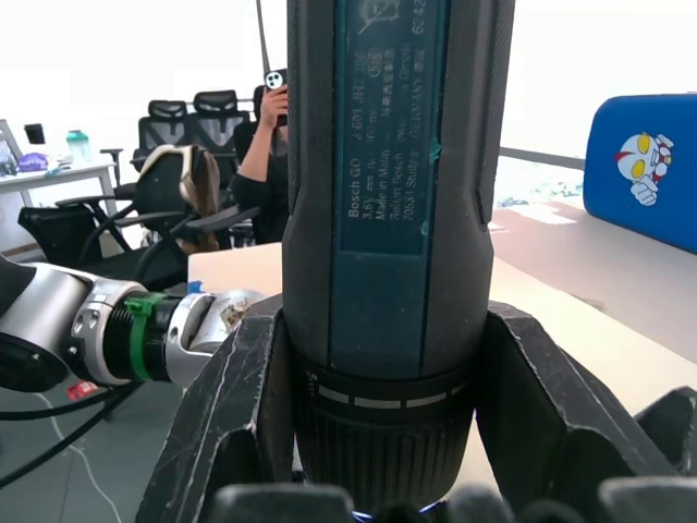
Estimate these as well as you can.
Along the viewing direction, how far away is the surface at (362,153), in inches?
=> 2.5 in
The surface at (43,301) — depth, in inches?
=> 9.5 in
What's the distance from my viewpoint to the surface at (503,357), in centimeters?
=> 7.1 cm
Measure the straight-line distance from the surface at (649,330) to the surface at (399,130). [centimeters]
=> 42.1 cm
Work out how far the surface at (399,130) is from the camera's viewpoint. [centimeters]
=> 6.1 cm
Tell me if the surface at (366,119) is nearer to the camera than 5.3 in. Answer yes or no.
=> yes
